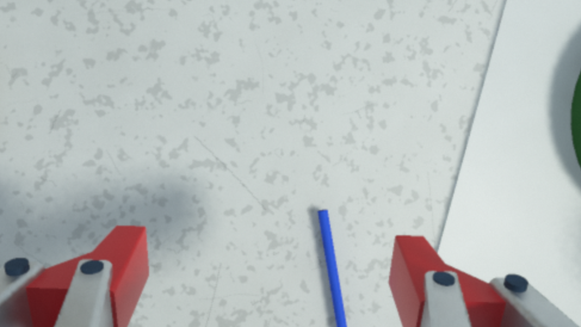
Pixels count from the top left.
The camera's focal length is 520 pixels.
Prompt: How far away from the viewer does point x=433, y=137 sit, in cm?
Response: Approximately 21.7 centimeters.

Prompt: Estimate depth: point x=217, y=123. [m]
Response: Approximately 0.198 meters.

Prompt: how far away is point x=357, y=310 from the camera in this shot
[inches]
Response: Approximately 8.3 inches.

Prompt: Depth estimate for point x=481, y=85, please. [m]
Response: Approximately 0.222 meters.

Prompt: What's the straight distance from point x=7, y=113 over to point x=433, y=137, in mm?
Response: Approximately 163 millimeters.

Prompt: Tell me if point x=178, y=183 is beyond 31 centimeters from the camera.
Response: Nope.

